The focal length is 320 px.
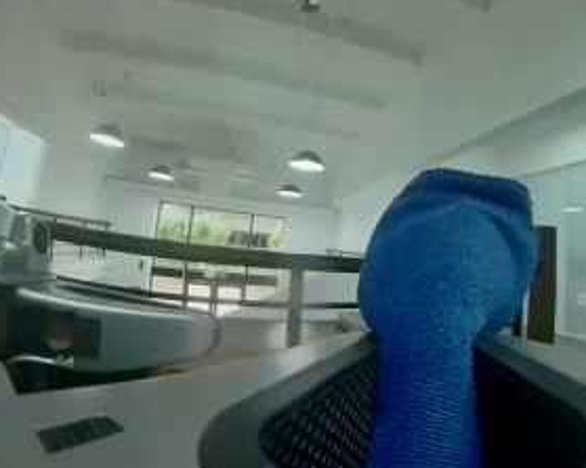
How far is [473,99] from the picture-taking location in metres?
2.43

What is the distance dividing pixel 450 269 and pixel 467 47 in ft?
11.47

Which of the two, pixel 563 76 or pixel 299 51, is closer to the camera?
pixel 563 76

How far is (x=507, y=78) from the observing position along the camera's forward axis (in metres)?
1.96

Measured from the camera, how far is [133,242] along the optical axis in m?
1.44

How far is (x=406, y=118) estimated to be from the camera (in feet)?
12.83

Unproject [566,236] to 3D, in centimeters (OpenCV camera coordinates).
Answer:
(333.2, 15.4, 300.9)

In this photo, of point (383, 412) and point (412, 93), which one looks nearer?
point (383, 412)

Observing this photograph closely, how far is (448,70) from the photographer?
2899 mm

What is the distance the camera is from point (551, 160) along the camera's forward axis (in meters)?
3.19

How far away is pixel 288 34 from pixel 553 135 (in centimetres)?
377.1

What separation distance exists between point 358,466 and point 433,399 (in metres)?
0.03

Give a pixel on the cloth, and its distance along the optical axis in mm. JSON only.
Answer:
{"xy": [433, 378], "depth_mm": 93}

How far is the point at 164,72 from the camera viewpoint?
15.377 feet

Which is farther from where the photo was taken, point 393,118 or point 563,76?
point 393,118

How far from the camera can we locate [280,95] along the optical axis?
486.0 cm

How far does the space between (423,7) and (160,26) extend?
332.6cm

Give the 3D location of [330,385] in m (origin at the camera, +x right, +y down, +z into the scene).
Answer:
(0.008, 0.040, 0.084)
